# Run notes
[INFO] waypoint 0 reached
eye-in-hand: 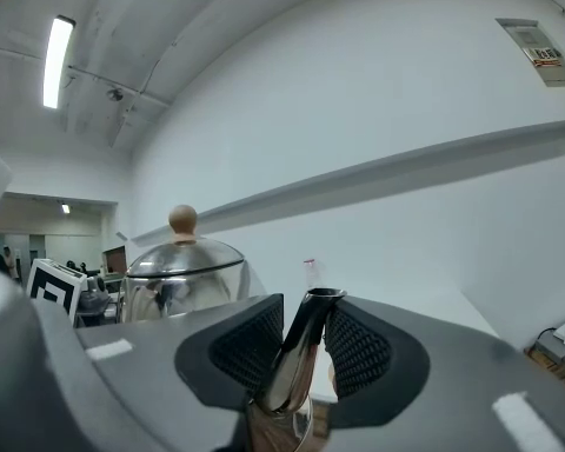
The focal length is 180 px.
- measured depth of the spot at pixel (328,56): 28.0 inches
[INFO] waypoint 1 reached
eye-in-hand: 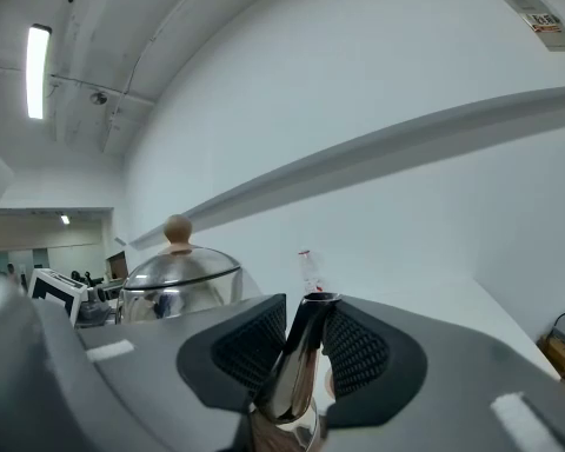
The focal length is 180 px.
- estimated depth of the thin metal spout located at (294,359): 3.8 inches
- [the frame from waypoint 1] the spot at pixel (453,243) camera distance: 21.3 inches
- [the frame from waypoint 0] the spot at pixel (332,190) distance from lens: 35.4 inches
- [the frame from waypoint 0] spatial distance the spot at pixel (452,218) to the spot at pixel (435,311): 17.8 inches
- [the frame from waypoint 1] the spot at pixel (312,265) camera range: 36.5 inches
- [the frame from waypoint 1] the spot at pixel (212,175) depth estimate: 42.7 inches
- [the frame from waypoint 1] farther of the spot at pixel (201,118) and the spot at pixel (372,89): the spot at pixel (201,118)
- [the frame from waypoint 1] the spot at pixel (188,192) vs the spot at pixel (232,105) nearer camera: the spot at pixel (232,105)
